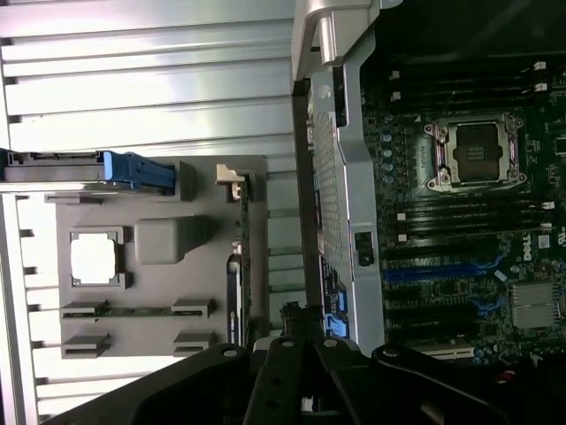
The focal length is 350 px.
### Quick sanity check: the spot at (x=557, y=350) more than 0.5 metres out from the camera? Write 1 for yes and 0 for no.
0

